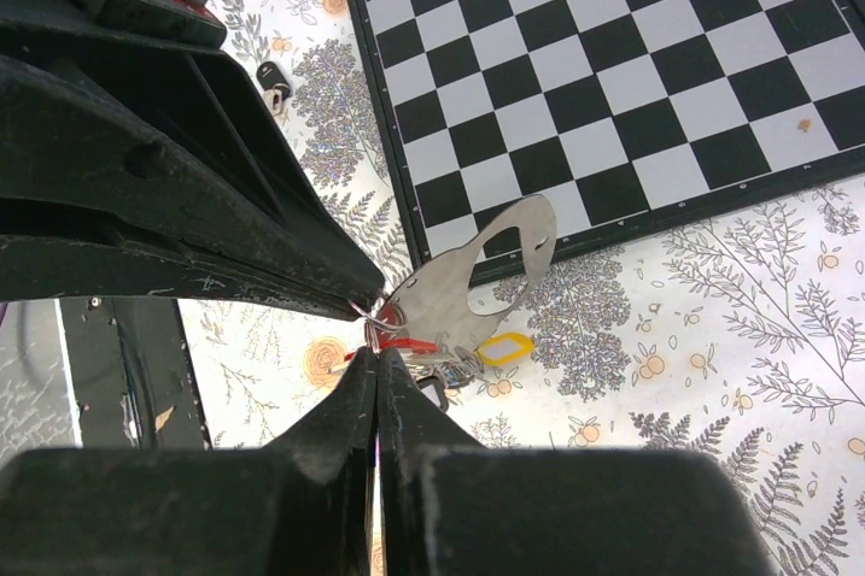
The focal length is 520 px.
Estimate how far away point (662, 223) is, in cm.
32.8
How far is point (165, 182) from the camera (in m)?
0.099
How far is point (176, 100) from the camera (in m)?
0.126
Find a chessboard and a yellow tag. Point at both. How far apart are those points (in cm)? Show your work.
Chessboard: pixel (662, 111), depth ≈ 34.2 cm
Yellow tag: pixel (513, 338), depth ≈ 36.1 cm
Gap in the image plane ≈ 17.8 cm
Depth gap = 36.1 − 34.2 = 1.9 cm
Total distance = √(gap in the image plane² + depth gap²) = √(17.8² + 1.9²) = 17.9 cm
